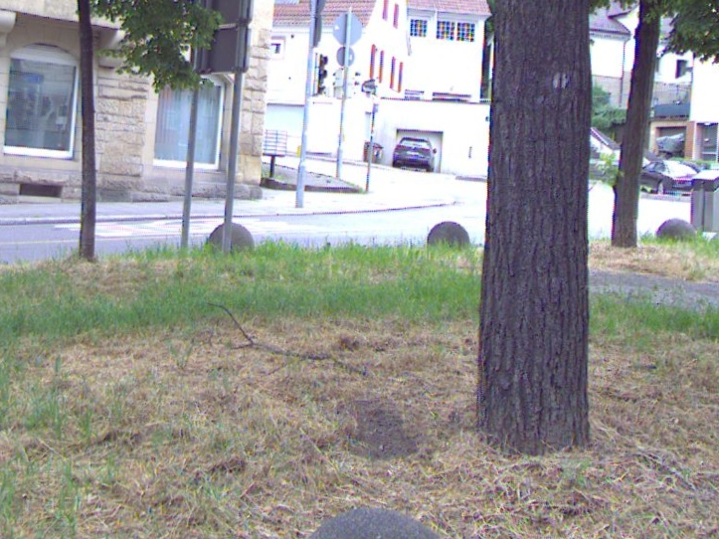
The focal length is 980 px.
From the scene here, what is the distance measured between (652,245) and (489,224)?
8941 millimetres

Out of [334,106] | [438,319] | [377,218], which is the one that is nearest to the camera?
[438,319]

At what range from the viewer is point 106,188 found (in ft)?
62.9

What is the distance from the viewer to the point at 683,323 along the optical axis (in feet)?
22.9

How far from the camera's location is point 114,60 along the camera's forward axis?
8389 millimetres

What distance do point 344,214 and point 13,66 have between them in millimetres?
7147

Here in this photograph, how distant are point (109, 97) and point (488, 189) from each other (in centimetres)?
1601

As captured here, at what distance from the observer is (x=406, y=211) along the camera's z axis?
18.7 meters

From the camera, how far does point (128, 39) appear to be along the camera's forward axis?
841cm

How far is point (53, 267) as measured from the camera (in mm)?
7593

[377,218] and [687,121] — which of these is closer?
[377,218]

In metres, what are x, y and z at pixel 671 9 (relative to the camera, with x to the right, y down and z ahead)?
(3.30, -2.73, 11.27)

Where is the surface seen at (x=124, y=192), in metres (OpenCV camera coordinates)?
(-4.75, -1.47, 19.43)

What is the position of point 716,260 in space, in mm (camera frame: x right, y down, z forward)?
(3958, -163, 12330)

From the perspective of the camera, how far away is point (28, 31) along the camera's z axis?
1764 cm

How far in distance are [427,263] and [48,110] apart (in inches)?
481

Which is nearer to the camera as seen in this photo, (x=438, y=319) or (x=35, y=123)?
(x=438, y=319)

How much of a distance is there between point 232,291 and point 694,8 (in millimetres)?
6915

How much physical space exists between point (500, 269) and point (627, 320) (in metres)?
2.85

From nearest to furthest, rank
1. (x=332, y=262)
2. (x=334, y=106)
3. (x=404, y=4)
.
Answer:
1. (x=332, y=262)
2. (x=334, y=106)
3. (x=404, y=4)

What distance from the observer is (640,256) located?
1181 centimetres

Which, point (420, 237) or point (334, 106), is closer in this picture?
point (420, 237)

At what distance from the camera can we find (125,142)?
19.4m
